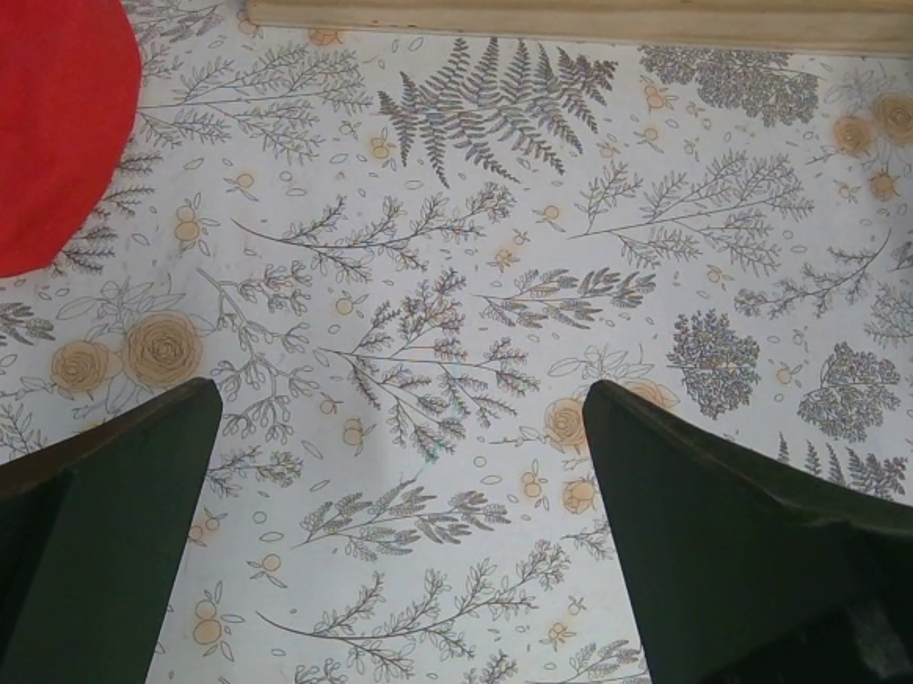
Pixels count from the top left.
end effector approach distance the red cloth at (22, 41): 0.220 metres.
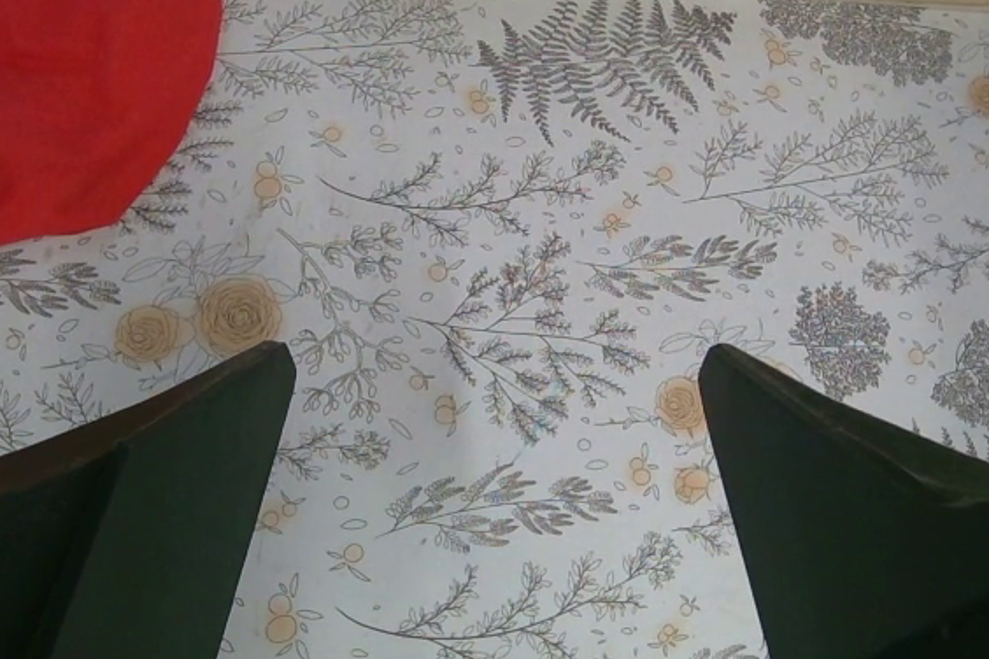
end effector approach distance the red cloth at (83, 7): 0.213 metres.
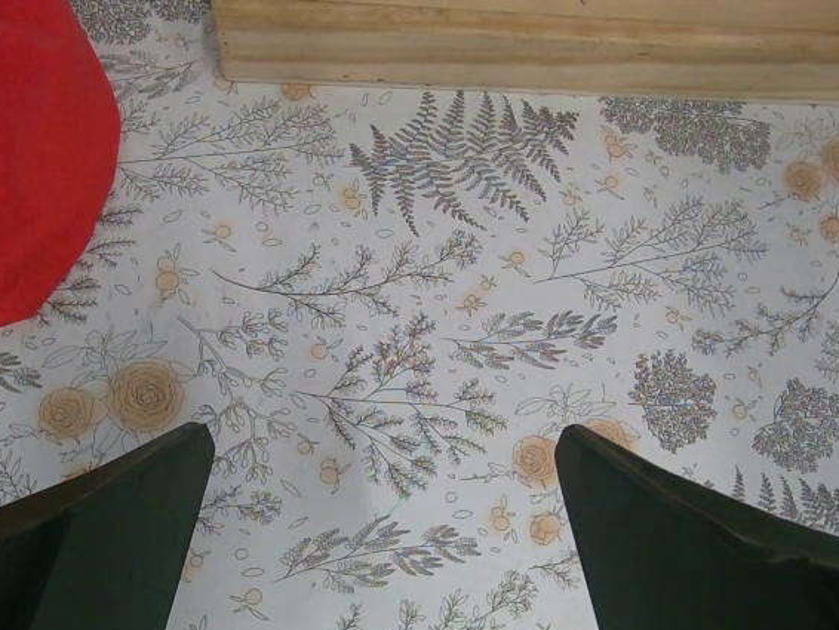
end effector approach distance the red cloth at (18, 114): 0.206 metres.
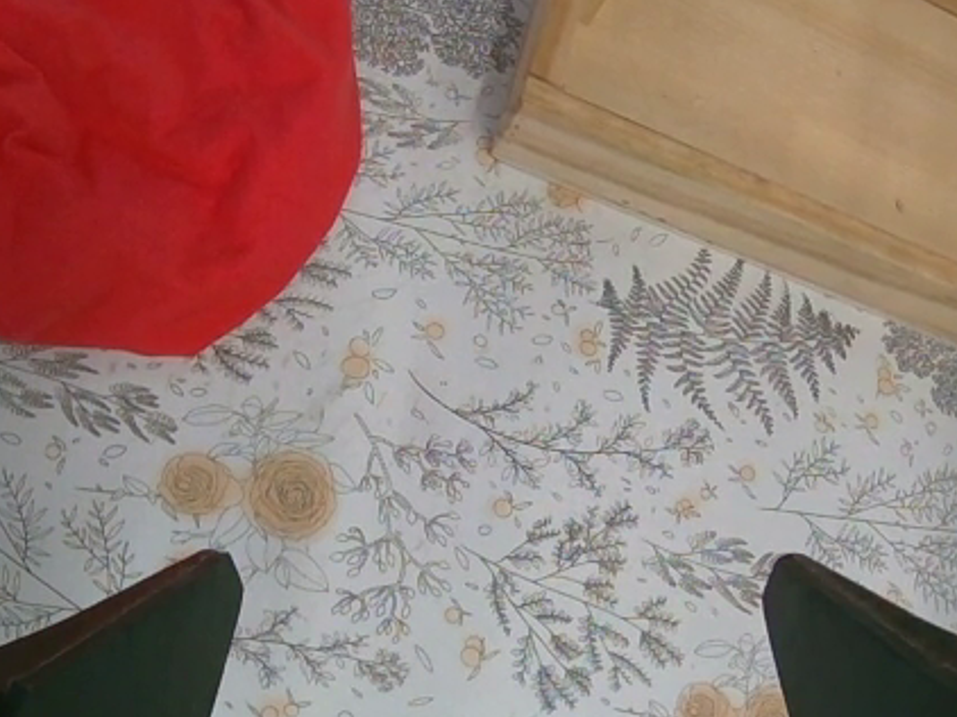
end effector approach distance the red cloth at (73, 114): 0.255 metres.
